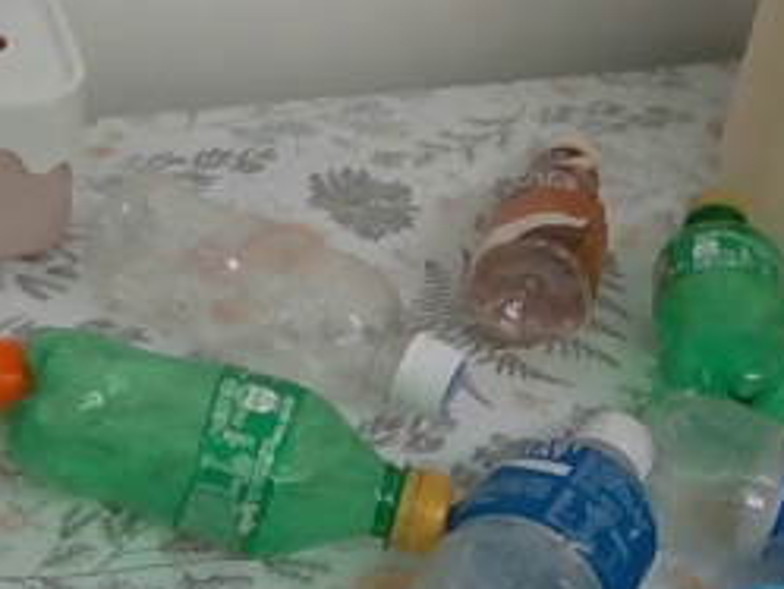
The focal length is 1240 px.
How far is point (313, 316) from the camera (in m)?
0.562
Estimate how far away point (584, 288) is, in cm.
53.8
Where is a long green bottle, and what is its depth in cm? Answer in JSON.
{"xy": [240, 458], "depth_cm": 42.1}
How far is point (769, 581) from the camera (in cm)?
42.7
